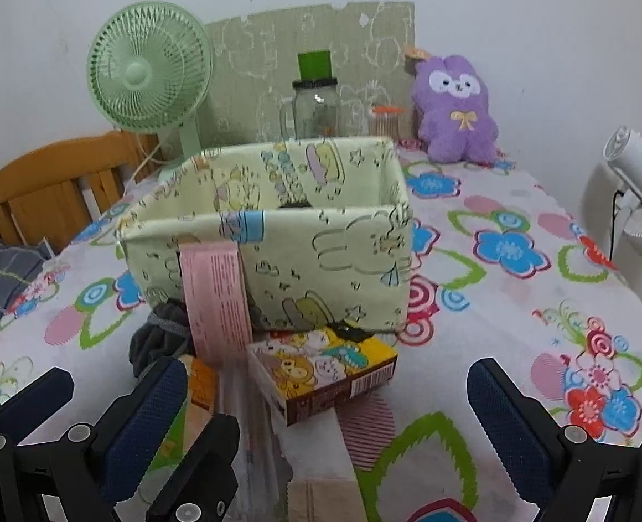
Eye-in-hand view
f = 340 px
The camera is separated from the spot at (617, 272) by twenty-five centimetres.
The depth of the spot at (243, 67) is fifty-nine centimetres.
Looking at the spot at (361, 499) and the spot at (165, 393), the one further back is the spot at (361, 499).
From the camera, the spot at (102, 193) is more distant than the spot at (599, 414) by fifty-nine centimetres.
